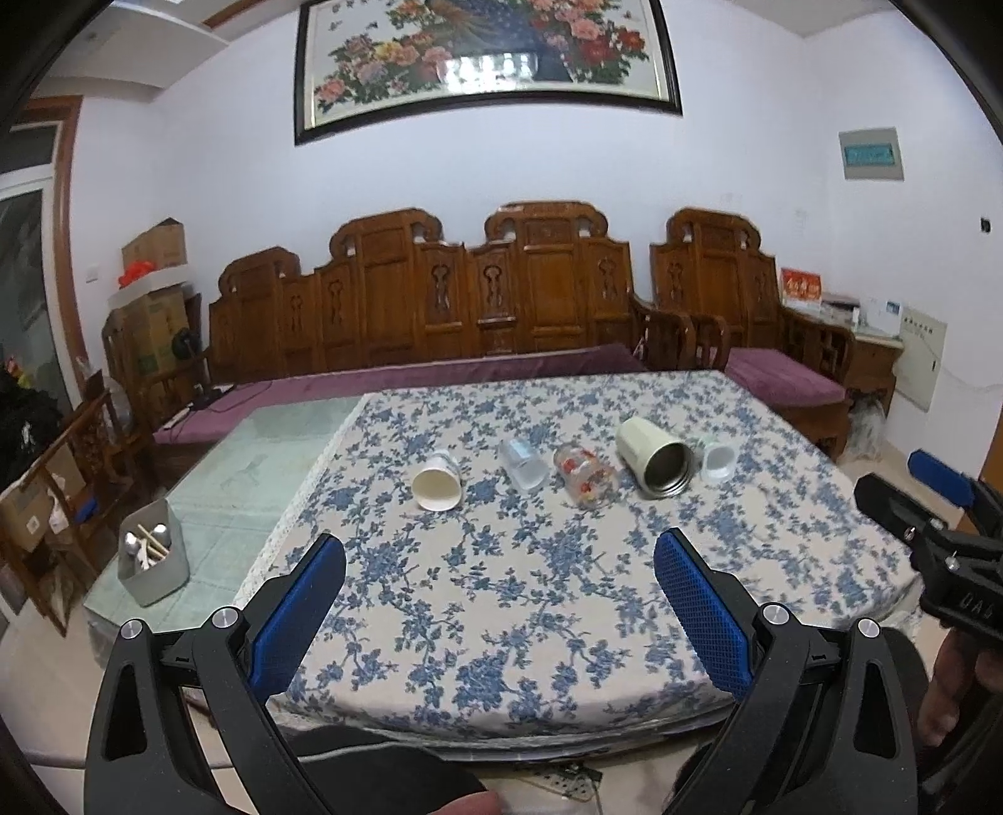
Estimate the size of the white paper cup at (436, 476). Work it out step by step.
Physical span ≈ 8.9 cm
Endpoints: (436, 451), (436, 511)
Span in the image = 511 - 451 = 60 px
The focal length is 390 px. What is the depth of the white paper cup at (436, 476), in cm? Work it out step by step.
Depth = focal length · physical span / span in the image = 390 · 8.9 / 60 = 57.9 cm
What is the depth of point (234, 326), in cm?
159.3
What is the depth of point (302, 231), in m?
1.490
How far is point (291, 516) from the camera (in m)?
0.545
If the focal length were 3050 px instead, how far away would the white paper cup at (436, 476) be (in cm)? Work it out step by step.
Depth = focal length · physical span / span in the image = 3050 · 8.9 / 60 = 452.4 cm
